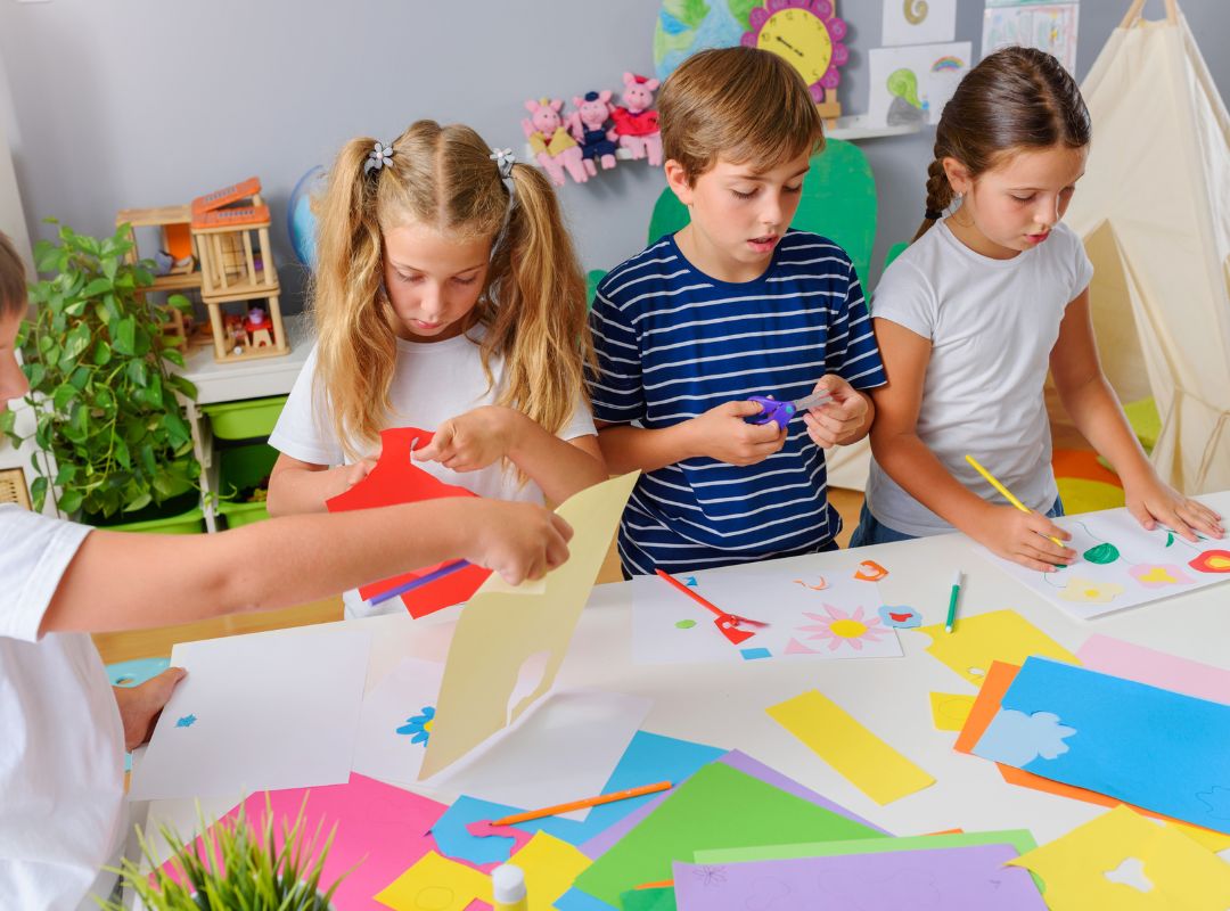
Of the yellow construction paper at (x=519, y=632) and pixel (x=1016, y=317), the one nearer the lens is the yellow construction paper at (x=519, y=632).
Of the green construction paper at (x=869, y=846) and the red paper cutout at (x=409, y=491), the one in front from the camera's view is the green construction paper.
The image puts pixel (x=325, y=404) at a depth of 5.6 feet.
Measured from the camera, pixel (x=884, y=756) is 4.5 feet away.
